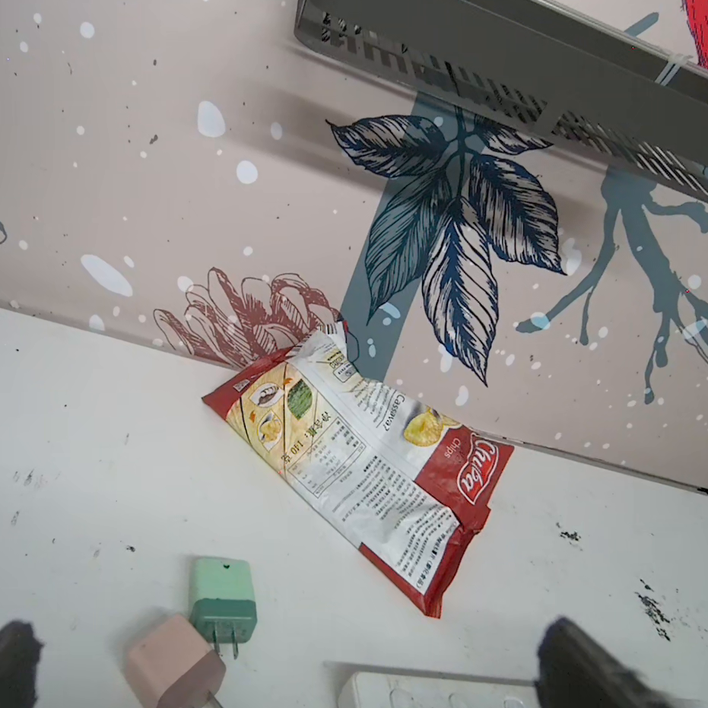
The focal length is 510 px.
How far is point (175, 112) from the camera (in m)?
0.53
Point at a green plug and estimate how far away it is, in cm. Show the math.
Pixel: (223, 601)
Edge pixels: (189, 604), (256, 607)
Size in the image = sqrt((256 - 189)**2 + (607 - 604)**2) = 67 px
Actual size ~ 4.4 cm
Depth = focal length * actual size / size in the image = 510 * 4.4 / 67 = 33.5 cm
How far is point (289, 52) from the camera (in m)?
0.51
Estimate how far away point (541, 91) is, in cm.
37.6
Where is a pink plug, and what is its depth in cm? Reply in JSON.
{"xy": [174, 677], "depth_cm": 28.9}
